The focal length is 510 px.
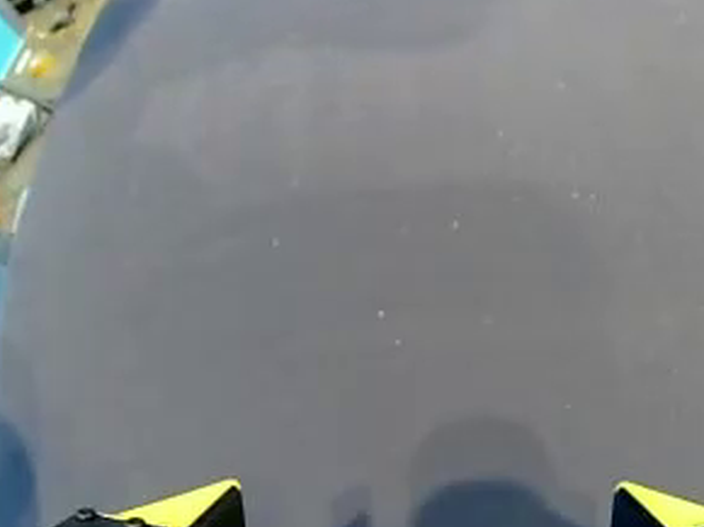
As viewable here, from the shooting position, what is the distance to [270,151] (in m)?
0.325

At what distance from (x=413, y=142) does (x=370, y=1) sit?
0.150 metres

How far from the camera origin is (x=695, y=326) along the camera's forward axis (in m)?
0.218

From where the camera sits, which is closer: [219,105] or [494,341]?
[494,341]

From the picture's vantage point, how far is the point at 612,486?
0.201m

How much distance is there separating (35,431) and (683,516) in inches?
14.44

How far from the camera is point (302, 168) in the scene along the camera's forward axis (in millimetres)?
313

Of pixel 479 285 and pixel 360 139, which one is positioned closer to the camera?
pixel 479 285

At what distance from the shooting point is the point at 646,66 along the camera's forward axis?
0.286 m

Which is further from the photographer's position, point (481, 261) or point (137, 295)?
point (137, 295)

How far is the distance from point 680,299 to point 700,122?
0.415 ft

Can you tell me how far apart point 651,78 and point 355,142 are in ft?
0.660

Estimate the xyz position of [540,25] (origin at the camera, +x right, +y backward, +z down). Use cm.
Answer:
(12.7, -31.9, -17.3)

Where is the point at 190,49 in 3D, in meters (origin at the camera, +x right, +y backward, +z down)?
(-0.142, -0.395, -0.182)

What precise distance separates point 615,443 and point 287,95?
295mm

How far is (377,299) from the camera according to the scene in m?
0.267

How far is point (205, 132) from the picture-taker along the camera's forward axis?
34.8 centimetres

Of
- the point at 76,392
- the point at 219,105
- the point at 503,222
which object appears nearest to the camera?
the point at 503,222

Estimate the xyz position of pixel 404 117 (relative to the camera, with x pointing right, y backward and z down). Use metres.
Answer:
(0.031, -0.310, -0.091)

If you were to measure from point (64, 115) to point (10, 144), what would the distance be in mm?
1695

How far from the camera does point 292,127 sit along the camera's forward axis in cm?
32.9

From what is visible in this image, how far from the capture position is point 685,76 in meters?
0.277

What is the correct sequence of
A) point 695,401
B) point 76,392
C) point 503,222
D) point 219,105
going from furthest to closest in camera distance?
point 219,105, point 76,392, point 503,222, point 695,401
